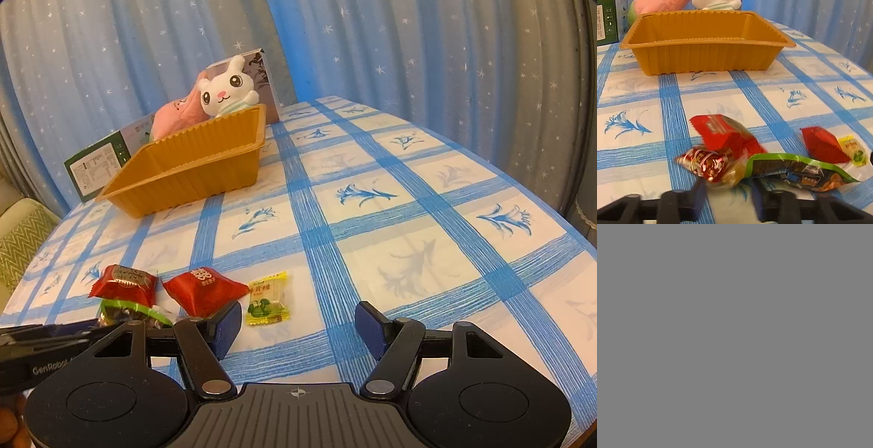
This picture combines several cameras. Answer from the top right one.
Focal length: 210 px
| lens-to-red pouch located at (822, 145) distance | 7.0 inches. |
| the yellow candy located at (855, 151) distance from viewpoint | 7.9 inches. |
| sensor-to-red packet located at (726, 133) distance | 6.4 inches. |
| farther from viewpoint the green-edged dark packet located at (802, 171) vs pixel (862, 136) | Pixel (862, 136). |
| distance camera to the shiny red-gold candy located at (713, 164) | 6.2 inches. |
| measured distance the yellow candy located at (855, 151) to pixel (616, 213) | 8.9 inches. |
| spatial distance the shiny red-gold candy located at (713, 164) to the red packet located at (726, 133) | 1.0 inches. |
